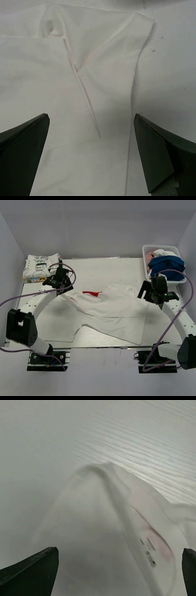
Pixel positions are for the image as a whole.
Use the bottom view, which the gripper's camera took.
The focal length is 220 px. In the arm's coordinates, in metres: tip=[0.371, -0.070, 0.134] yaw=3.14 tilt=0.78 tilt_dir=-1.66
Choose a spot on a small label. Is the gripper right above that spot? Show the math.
Small label: pixel (149, 547)
Going straight down, the gripper lands at: (115, 531)
Error right in the picture: about 0.042 m
Error up in the picture: about -0.020 m
Picture right, in the arm's axes = (cos(yaw), sin(yaw)) = (cos(3.14), sin(3.14)) = (-1.000, 0.002)
Picture up, in the arm's axes = (-sin(yaw), cos(yaw)) = (-0.002, -1.000)
Move = error right * picture right + error up * picture up = 0.042 * (-1.000, 0.002) + (-0.020) * (-0.002, -1.000) = (-0.042, 0.020) m
Goal = tip + move = (0.371, -0.070) + (-0.042, 0.020) = (0.329, -0.050) m
Distance to move = sqrt((-0.042)^2 + 0.020^2) = 0.047 m
Lined up (within 0.02 m)? 0.047 >= 0.02, so no
